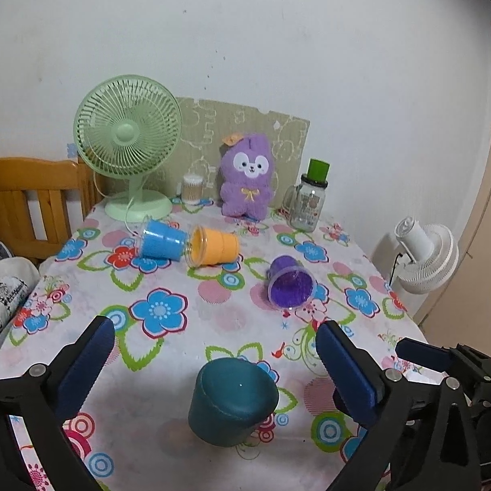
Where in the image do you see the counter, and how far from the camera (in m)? (195, 342), 0.313 m
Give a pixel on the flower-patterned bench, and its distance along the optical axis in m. (171, 330), 0.324 m
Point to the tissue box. not found
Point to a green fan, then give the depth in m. (130, 144), 0.423 m
